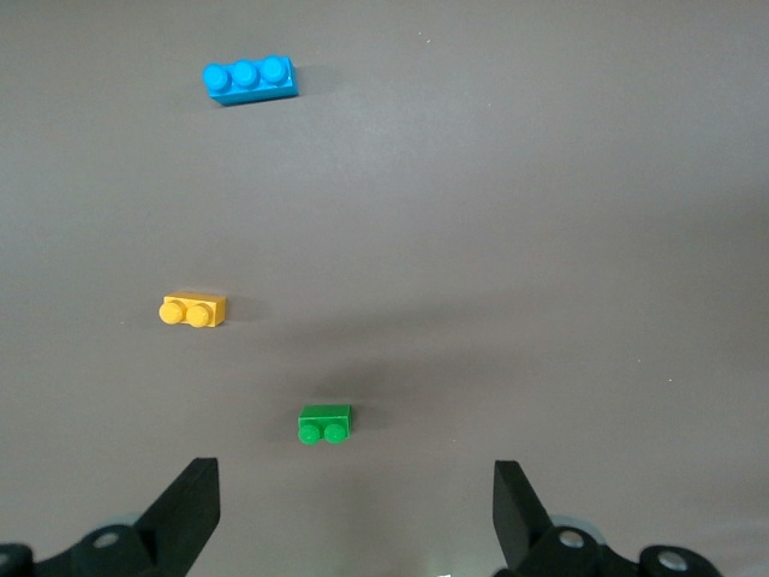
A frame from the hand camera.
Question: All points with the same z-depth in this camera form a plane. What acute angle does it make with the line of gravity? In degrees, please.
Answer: 80

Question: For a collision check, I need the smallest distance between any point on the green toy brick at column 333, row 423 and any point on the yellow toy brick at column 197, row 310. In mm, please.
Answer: 152

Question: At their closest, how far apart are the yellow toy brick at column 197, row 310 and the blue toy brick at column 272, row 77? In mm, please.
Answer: 226

